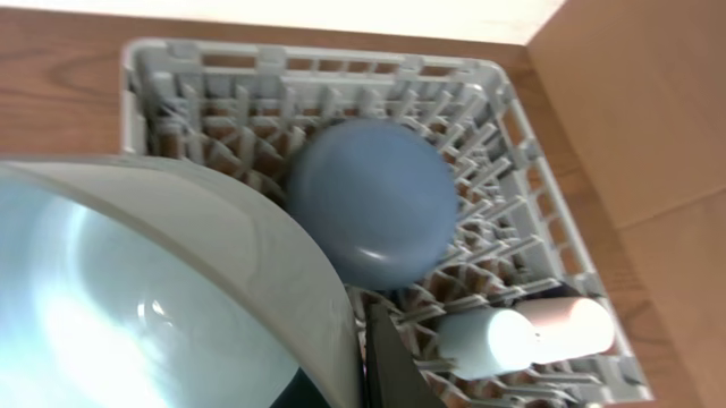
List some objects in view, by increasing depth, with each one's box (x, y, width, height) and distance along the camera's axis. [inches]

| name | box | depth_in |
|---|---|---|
| blue bowl | [287, 119, 170, 171] | 14.7 |
| pink cup | [515, 297, 100, 67] | 15.6 |
| gray dish rack | [121, 39, 531, 369] | 18.1 |
| brown cardboard box | [527, 0, 199, 407] | 22.7 |

